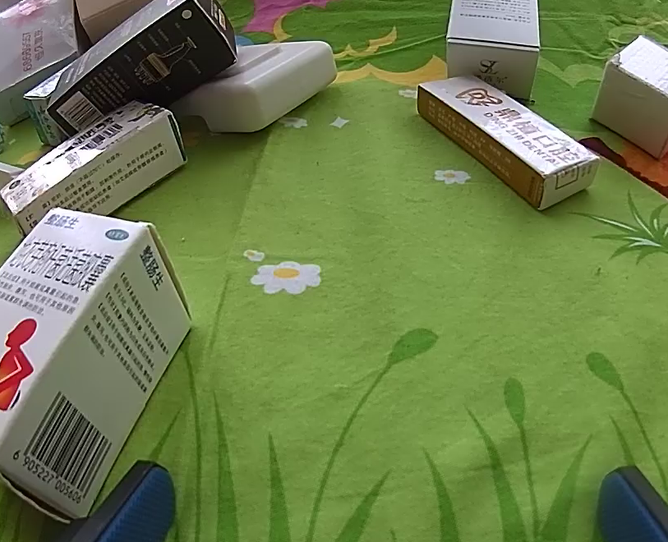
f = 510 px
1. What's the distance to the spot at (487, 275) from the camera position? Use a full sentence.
From the lens, the spot at (487, 275) is about 15.1 cm away.
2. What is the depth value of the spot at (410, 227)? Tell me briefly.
The spot at (410, 227) is at a depth of 16.7 cm.
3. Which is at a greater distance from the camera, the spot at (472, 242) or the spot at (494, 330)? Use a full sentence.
Comparing the spot at (494, 330) and the spot at (472, 242), the more distant object is the spot at (472, 242).
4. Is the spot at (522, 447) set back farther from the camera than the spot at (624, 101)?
no
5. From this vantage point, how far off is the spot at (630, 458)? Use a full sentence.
The spot at (630, 458) has a depth from the camera of 10.5 cm.
